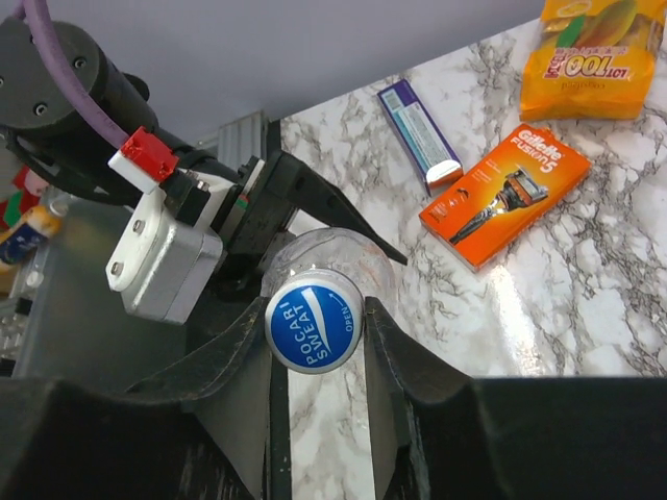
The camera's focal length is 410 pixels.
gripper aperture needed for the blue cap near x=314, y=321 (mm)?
29 mm
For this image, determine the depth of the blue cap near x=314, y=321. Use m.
0.121 m
